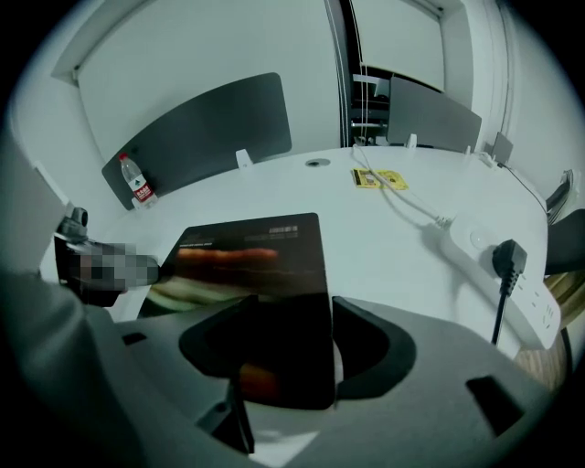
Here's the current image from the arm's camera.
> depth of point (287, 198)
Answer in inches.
9.1 inches
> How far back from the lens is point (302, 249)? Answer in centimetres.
14.9 centimetres
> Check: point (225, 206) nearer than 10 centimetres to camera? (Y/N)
N
